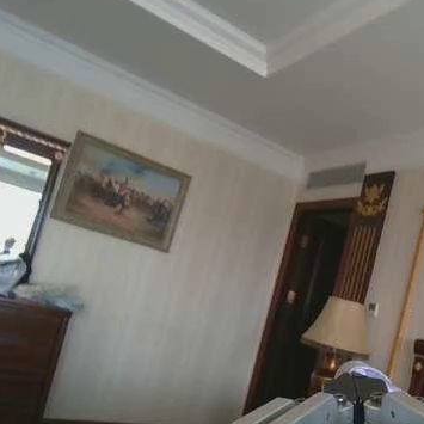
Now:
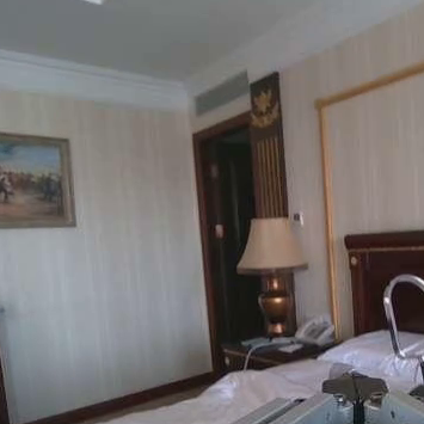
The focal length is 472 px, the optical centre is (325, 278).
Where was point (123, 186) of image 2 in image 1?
[221, 230]
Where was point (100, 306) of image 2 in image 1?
[161, 331]
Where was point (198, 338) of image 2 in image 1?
[236, 392]
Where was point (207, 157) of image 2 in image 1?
[302, 227]
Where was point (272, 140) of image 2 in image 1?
[371, 229]
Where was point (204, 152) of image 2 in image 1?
[301, 222]
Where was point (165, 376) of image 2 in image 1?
[193, 419]
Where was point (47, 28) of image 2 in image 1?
[212, 84]
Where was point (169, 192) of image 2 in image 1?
[258, 248]
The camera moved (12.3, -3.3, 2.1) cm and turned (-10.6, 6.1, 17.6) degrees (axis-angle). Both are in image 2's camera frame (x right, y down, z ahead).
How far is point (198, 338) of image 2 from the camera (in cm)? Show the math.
Match in image 1: (236, 392)
Lens distortion: small
Corrected for the turn = (236, 392) rotated by (10.6, -6.1, -17.6) degrees = (213, 334)
Disparity in x = 213 - 198 = 15 px
Pixels from centre = 213 - 325 = -112 px
Depth = (focal length * move right - pixels from centre * move ahead) / disparity = (472 * 12.3 - (-112) * 2.1) / 15 = (5805.6 - (-235.2)) / 15 = 6040.8 / 15 = 402.7 cm
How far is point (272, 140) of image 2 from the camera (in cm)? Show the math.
Match in image 1: (371, 229)
Lens distortion: small
Corrected for the turn = (371, 229) rotated by (10.6, -6.1, -17.6) degrees = (291, 135)
Disparity in x = 291 - 272 = 19 px
Pixels from centre = 291 - 325 = -34 px
Depth = (focal length * move right - pixels from centre * move ahead) / disparity = (472 * 12.3 - (-34) * 2.1) / 19 = (5805.6 - (-71.4)) / 19 = 5877 / 19 = 309.3 cm
